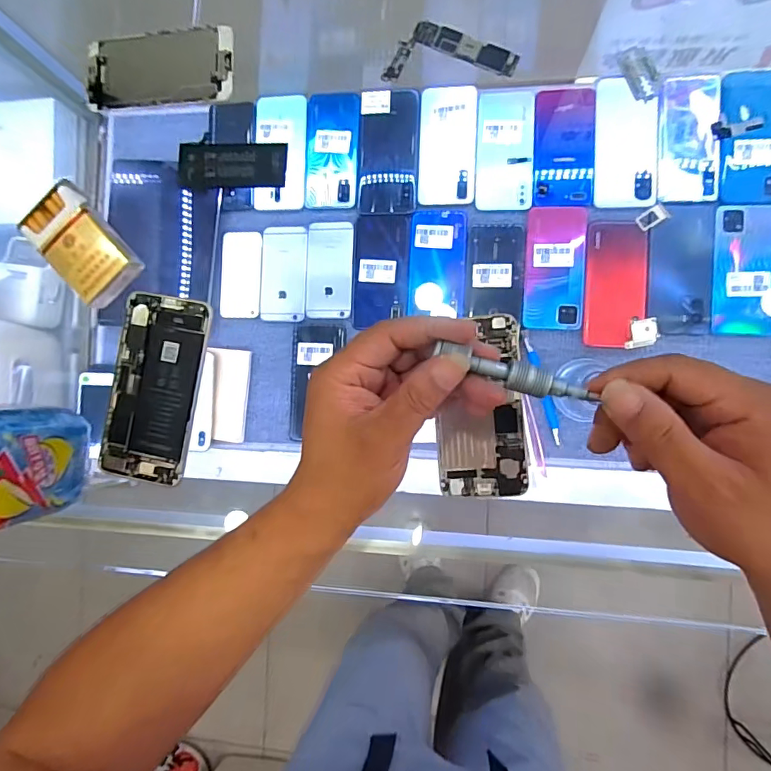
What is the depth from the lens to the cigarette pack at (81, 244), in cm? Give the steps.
Edge pixels: (39, 199), (120, 294)
Actual size across the view ≈ 10.5 cm
Size in the image = sqrt((120 - 39)^2 + (294 - 199)^2) = 125 px
Focal length ≈ 470 px
Distance = focal length * actual size / size in the image = 470 * 10.5 / 125 = 39.5 cm
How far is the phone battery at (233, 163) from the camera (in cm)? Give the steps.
Edge pixels: (178, 166), (286, 166)
Actual size across the view ≈ 9.1 cm
Size in the image = 286 - 178 = 108 px
Distance = focal length * actual size / size in the image = 470 * 9.1 / 108 = 39.6 cm
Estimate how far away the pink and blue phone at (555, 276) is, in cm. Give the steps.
Edge pixels: (558, 207), (552, 330)
Actual size across the view ≈ 16.0 cm
Size in the image = sqrt((558 - 552)^2 + (330 - 207)^2) = 123 px
Distance = focal length * actual size / size in the image = 470 * 16.0 / 123 = 61.1 cm
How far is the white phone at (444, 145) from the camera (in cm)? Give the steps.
Edge pixels: (450, 86), (445, 206)
Actual size across the view ≈ 16.3 cm
Size in the image = sqrt((450 - 445)^2 + (206 - 86)^2) = 120 px
Distance = focal length * actual size / size in the image = 470 * 16.3 / 120 = 63.8 cm
